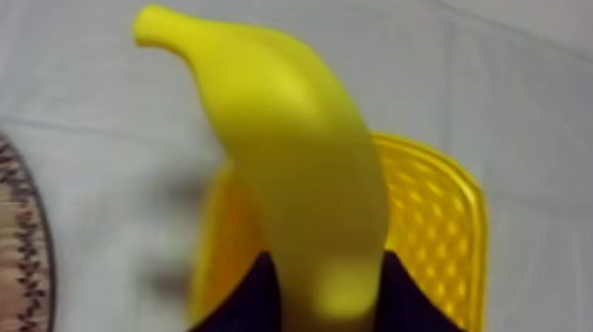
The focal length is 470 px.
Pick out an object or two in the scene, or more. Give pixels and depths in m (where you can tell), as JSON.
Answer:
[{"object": "yellow banana", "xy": [286, 184]}, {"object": "yellow basket", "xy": [432, 244], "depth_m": 0.336}]

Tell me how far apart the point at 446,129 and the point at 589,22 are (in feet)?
0.741

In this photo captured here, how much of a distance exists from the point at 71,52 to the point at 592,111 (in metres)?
0.548

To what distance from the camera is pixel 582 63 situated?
47.2cm

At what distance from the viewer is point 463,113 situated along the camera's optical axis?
42.3 centimetres

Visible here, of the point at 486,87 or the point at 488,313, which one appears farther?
the point at 486,87

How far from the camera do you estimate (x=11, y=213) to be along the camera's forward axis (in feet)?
1.077

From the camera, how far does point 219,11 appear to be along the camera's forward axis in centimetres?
41.0

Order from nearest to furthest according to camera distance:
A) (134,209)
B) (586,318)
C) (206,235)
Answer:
(206,235)
(134,209)
(586,318)

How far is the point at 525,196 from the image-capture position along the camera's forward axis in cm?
41.2

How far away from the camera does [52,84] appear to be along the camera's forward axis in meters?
0.369

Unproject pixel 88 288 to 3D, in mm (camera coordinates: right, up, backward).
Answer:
(-166, -94, -334)

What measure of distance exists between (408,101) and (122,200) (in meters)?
0.263

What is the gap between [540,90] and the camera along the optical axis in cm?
44.8

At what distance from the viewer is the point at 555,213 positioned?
0.413 meters

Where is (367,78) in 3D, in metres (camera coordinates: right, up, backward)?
(0.063, 0.079, -0.415)

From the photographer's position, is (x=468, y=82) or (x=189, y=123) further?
(x=468, y=82)

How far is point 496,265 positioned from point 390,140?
0.609 ft
